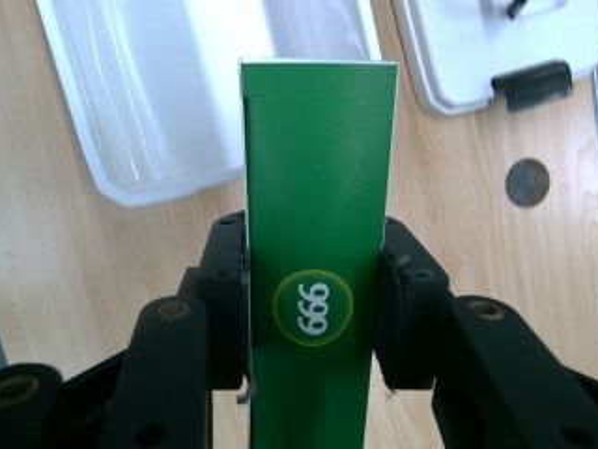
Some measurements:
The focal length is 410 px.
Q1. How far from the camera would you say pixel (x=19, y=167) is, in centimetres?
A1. 32.2 centimetres.

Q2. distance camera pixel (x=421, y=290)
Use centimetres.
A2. 7.8 centimetres.

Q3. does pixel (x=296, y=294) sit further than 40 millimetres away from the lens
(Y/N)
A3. Y.

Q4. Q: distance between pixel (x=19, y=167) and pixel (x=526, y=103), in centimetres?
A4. 43.8 centimetres.

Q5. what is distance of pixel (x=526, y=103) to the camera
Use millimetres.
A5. 369 millimetres.

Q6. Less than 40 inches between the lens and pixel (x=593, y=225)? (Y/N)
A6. Y.

